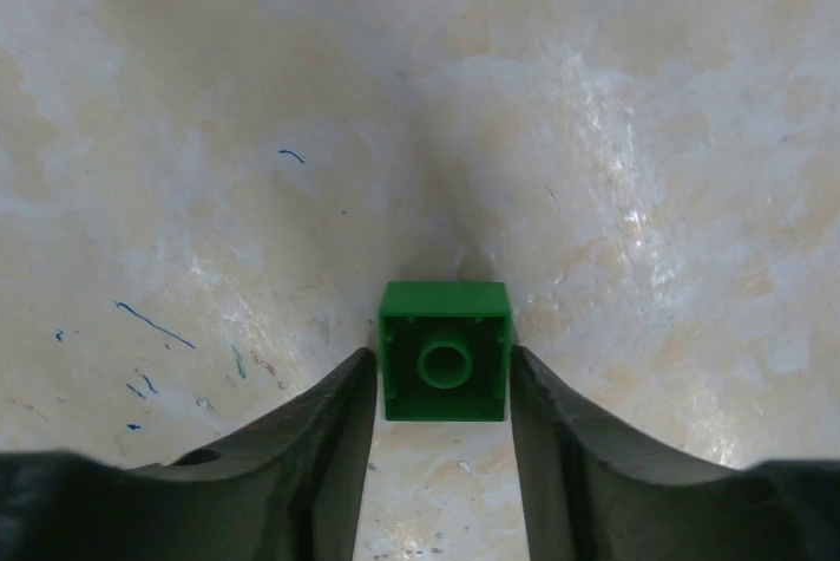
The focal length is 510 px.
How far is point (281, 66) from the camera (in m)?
0.121
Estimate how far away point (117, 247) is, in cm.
13.8
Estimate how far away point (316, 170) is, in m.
0.131
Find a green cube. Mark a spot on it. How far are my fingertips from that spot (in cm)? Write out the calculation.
Where the fingertips would meet: at (443, 357), depth ~ 14.9 cm
Green cube: at (444, 318), depth ~ 13.3 cm
Forward = object depth - fingertip depth = 13.3 - 14.9 = -1.6 cm
Right of the fingertips ~ 0.1 cm
Down from the fingertips ~ -1.2 cm
Distance = sqrt(forward**2 + right**2 + down**2) = sqrt((-1.6)**2 + 0.1**2 + (-1.2)**2) = 2.0 cm
